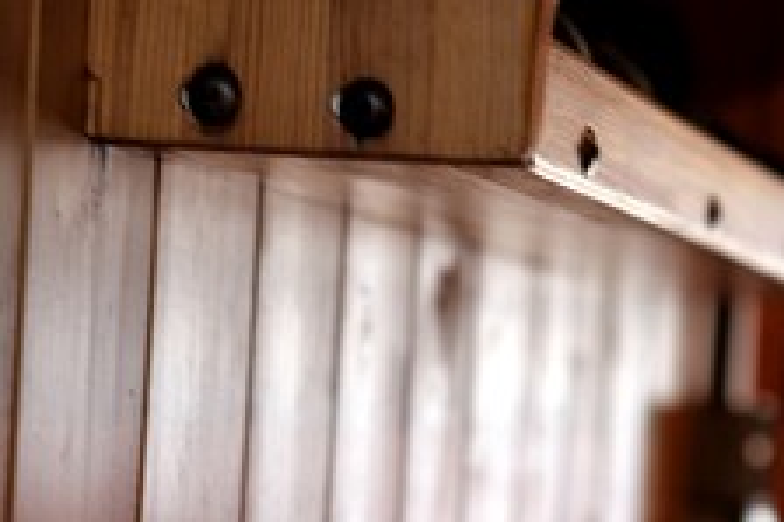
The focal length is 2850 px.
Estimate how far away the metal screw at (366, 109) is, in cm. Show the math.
Opposite edges: (362, 76), (362, 142)
True span ≈ 2.9 cm
Span in pixels = 142 - 76 = 66 px
Depth = focal length × true span / span in pixels = 2850 × 2.9 / 66 = 125.2 cm
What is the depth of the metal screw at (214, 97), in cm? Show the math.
Opposite edges: (211, 58), (211, 134)
True span ≈ 3.4 cm
Span in pixels = 134 - 58 = 76 px
Depth = focal length × true span / span in pixels = 2850 × 3.4 / 76 = 127.5 cm
